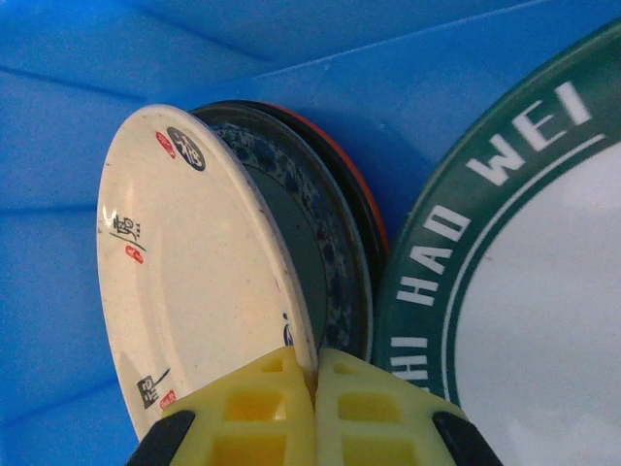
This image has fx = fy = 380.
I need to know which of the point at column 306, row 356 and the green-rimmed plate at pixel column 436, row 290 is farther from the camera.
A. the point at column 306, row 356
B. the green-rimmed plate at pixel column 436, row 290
B.
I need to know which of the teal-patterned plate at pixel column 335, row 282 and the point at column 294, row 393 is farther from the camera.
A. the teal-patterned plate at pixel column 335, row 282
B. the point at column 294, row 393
A.
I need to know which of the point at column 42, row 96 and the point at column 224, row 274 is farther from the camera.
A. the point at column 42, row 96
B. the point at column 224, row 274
A.
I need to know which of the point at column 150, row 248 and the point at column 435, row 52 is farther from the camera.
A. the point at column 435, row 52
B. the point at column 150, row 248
B.
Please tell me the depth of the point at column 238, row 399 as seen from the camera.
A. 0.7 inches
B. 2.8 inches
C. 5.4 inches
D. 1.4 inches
B.
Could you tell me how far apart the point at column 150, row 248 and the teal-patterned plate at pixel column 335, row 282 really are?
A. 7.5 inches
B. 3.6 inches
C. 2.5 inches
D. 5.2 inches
B.
